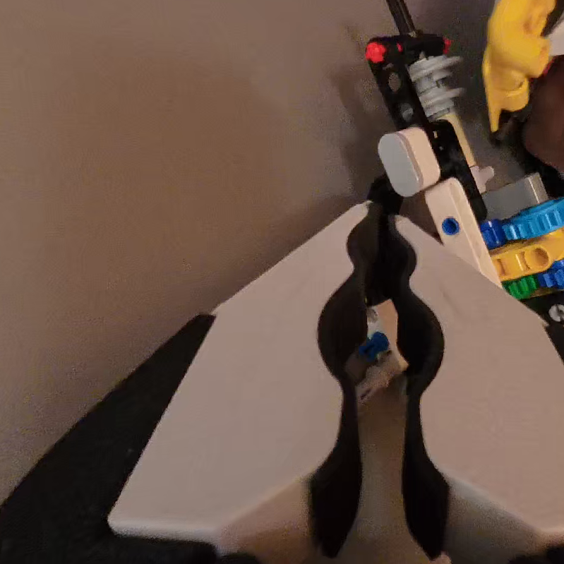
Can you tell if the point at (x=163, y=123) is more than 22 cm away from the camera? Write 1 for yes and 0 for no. 0
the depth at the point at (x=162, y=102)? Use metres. The camera is 0.140 m from the point at (x=162, y=102).
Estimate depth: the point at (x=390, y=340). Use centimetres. About 14.8 cm.
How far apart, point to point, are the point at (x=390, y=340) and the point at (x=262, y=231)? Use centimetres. The distance is about 4.4 cm.
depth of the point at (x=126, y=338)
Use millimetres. The depth is 122 mm.
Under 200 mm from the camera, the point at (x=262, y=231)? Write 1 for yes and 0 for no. 1
